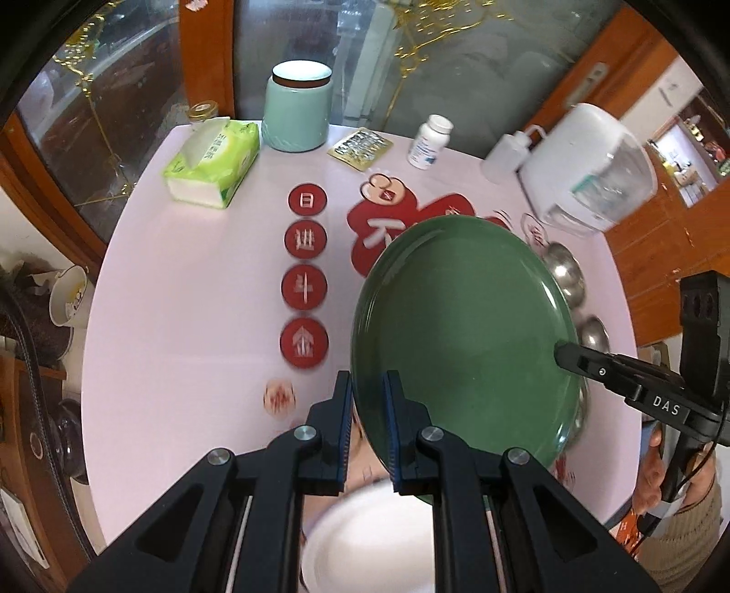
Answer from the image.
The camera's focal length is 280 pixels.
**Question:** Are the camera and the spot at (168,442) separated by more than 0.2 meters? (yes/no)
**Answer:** yes

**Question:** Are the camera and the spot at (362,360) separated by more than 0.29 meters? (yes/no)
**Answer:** no

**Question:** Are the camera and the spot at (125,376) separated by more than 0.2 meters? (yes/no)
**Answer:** yes

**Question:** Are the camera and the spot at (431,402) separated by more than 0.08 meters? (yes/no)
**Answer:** yes

